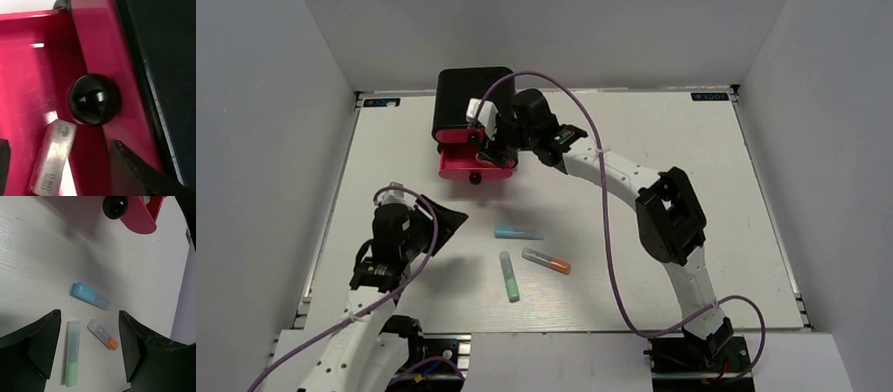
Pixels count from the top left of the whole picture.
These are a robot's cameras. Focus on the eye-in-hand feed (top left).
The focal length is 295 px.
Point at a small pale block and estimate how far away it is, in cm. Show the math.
Pixel: (52, 159)
Edges: (38, 155), (65, 163)
Size in the image = sqrt((65 - 38)^2 + (163 - 155)^2) = 28 px
True size: about 2.0 cm
Distance = focal length * true size / size in the image = 295 * 2.0 / 28 = 21.1 cm
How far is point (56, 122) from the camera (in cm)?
20.7
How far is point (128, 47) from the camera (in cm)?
14.6
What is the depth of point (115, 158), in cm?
13.3
